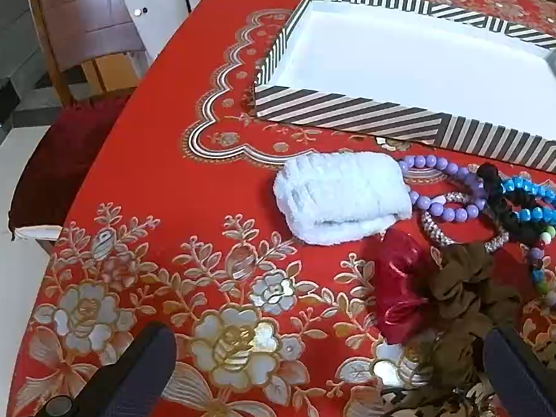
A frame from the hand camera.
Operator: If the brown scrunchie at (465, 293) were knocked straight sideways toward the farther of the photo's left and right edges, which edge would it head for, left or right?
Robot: left
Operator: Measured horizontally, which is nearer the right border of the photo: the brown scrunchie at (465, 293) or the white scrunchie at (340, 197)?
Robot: the brown scrunchie
